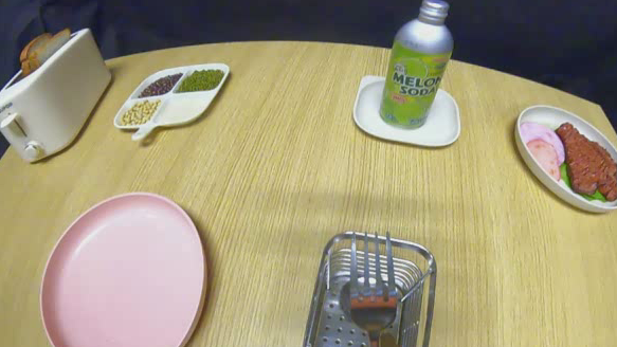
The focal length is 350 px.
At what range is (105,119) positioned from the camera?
1.640ft

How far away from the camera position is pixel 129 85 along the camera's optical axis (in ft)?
1.847

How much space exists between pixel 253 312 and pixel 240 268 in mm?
51

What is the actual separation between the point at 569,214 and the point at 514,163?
0.103 metres

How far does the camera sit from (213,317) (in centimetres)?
28.3

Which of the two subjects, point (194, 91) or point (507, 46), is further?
point (507, 46)

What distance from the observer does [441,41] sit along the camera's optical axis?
0.312m

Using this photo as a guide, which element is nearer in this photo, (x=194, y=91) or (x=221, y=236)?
(x=221, y=236)

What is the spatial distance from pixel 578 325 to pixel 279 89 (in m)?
0.516

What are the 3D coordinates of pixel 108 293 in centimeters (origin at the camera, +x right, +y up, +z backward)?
(-21.5, -12.0, -29.8)

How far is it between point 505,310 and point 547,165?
0.757 feet

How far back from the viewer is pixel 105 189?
0.396m

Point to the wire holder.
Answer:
[334,335]

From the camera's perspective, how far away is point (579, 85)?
571 millimetres

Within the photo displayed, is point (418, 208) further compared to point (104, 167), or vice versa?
point (104, 167)

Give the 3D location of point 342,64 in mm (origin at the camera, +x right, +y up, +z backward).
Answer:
(46, 211, -551)

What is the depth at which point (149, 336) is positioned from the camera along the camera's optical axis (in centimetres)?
26.7

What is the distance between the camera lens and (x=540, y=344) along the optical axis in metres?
0.236
